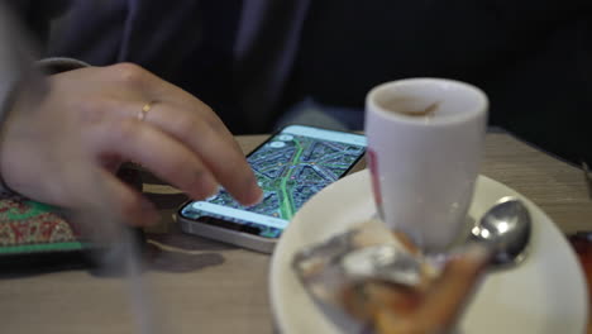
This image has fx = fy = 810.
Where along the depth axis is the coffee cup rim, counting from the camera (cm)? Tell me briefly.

Approximately 37.6 centimeters.

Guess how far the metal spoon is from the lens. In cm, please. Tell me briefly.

About 41.6 centimeters.

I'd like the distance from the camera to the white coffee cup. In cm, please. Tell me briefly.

I'd say 38.3 centimeters.

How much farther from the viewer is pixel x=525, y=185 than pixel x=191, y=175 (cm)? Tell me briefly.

That's about 7.5 centimeters.

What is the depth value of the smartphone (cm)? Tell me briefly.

It's roughly 50.1 centimeters from the lens.

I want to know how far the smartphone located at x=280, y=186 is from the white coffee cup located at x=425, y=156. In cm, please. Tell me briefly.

Just about 13.9 centimeters.

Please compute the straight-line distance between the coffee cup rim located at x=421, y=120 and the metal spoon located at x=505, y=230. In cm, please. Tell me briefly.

Approximately 8.3 centimeters.

